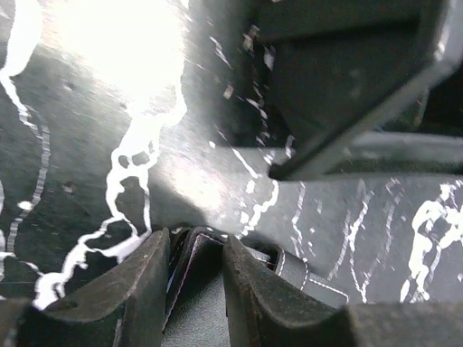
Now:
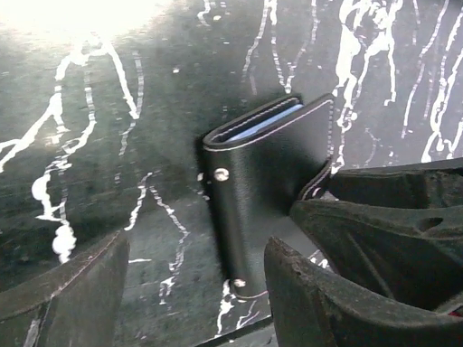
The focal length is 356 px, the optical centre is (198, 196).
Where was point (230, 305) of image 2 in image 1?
out of view
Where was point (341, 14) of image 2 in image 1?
[413, 224]
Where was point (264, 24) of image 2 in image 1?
[344, 253]
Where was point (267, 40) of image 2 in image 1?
[346, 262]
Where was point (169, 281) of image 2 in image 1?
out of view
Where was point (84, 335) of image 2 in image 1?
on the gripper
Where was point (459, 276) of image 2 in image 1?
out of view
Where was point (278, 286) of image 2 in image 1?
on the gripper
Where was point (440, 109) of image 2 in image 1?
out of view
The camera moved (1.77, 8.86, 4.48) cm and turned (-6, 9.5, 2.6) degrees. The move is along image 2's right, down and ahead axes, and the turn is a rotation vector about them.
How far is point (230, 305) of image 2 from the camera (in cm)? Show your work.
Match in image 1: out of view, so can't triangulate
Estimated depth ≈ 22.8 cm
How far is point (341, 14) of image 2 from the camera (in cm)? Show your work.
Match in image 1: (413, 224)
Lens distortion: small
Without the rotation = (413, 224) rotated by (6, -9.5, -2.6) degrees = (339, 178)
Shift in y = 178 − 14 = 164 px
Pixels from centre = 178 − 196 = -18 px
Depth = (focal length × move down − pixels from centre × move ahead) ÷ shift = (356 × 8.86 − (-18) × 4.48) ÷ 164 = (3154.16 − (-80.64)) ÷ 164 = 3234.8 ÷ 164 = 19.7 cm
